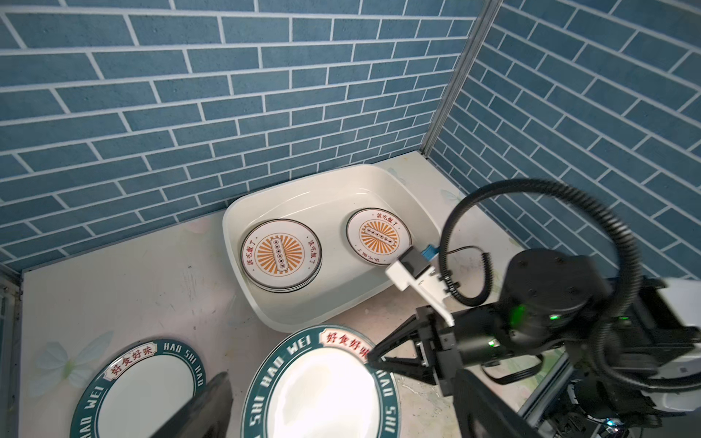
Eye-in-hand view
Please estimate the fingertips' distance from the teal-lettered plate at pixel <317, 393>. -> 25.2 centimeters
